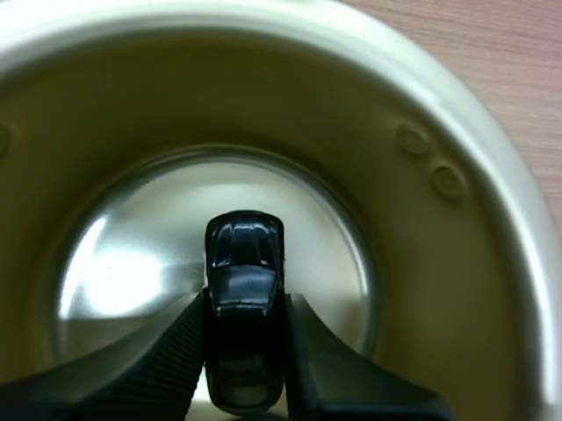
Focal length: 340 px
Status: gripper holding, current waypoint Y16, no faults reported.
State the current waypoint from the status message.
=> The current waypoint is Y16.
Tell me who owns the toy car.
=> Can't tell from the photo
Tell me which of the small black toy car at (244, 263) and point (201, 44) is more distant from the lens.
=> the small black toy car at (244, 263)
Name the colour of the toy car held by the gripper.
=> Black
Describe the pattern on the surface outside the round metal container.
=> It has a streaky wood grain pattern.
